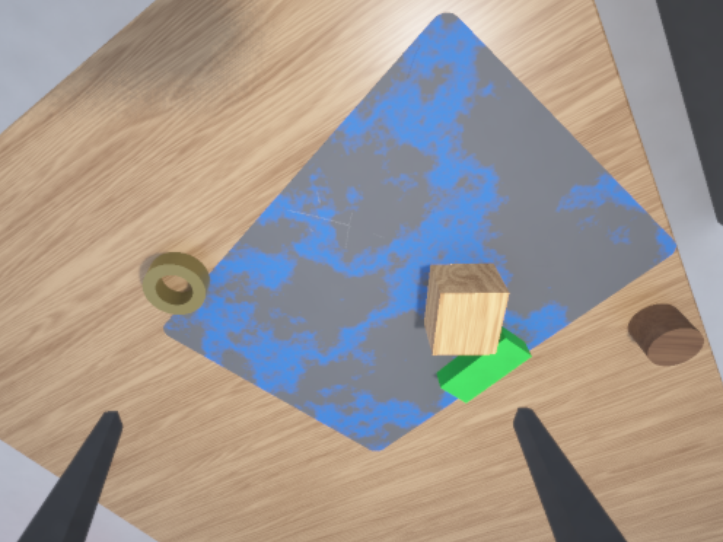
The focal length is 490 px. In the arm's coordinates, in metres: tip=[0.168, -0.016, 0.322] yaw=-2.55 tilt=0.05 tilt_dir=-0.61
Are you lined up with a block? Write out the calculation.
Block: pixel (464, 309)
Going straight down, the gripper lands at: (318, 106)
Error right in the image ≈ 0.115 m
Error up in the image ≈ -0.153 m
Image right, in the arm's axes = (cos(yaw), sin(yaw)) = (cos(-2.55), sin(-2.55)) = (-0.830, -0.558)
Image up, in the arm's axes = (-sin(yaw), cos(yaw)) = (0.558, -0.830)
Move = error right · image right + error up · image up = 0.115 · (-0.830, -0.558) + (-0.153) · (0.558, -0.830) = (-0.181, 0.063) m
Goal = tip + move = (0.168, -0.016) + (-0.181, 0.063) = (-0.013, 0.047) m
Distance to move = √((-0.181)² + 0.063²) = 0.192 m
Lined up (within 0.02 m)? 0.192 ≥ 0.02, so no
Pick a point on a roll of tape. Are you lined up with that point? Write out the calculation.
Roll of tape: pixel (171, 296)
Going straight down, the gripper lands at: (318, 106)
Error right in the image ≈ -0.132 m
Error up in the image ≈ -0.164 m
Image right, in the arm's axes = (cos(yaw), sin(yaw)) = (cos(-2.55), sin(-2.55)) = (-0.830, -0.558)
Image up, in the arm's axes = (-sin(yaw), cos(yaw)) = (0.558, -0.830)
Move = error right · image right + error up · image up = -0.132 · (-0.830, -0.558) + (-0.164) · (0.558, -0.830) = (0.018, 0.210) m
Goal = tip + move = (0.168, -0.016) + (0.018, 0.210) = (0.186, 0.194) m
Distance to move = √(0.018² + 0.210²) = 0.211 m
Lined up (within 0.02 m)? 0.211 ≥ 0.02, so no
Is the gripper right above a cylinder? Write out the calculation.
Cylinder: pixel (665, 334)
Going straight down, the gripper lands at: (318, 106)
Error right in the image ≈ 0.291 m
Error up in the image ≈ -0.187 m
Image right, in the arm's axes = (cos(yaw), sin(yaw)) = (cos(-2.55), sin(-2.55)) = (-0.830, -0.558)
Image up, in the arm's axes = (-sin(yaw), cos(yaw)) = (0.558, -0.830)
Move = error right · image right + error up · image up = 0.291 · (-0.830, -0.558) + (-0.187) · (0.558, -0.830) = (-0.346, -0.007) m
Goal = tip + move = (0.168, -0.016) + (-0.346, -0.007) = (-0.178, -0.023) m
Distance to move = √((-0.346)² + (-0.007)²) = 0.346 m
Lined up (within 0.02 m)? 0.346 ≥ 0.02, so no
